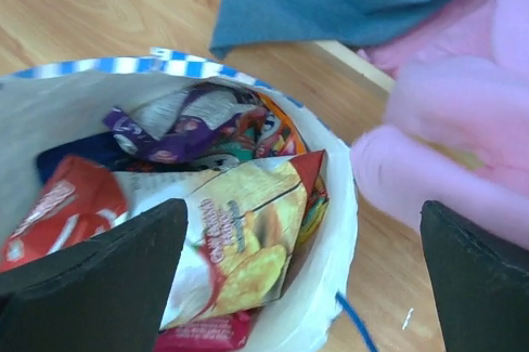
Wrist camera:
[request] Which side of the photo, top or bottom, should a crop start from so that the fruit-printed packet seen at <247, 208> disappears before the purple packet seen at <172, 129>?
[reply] bottom
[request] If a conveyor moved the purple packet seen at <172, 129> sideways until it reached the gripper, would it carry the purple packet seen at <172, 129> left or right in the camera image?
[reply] right
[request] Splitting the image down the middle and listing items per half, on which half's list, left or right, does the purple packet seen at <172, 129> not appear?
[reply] right
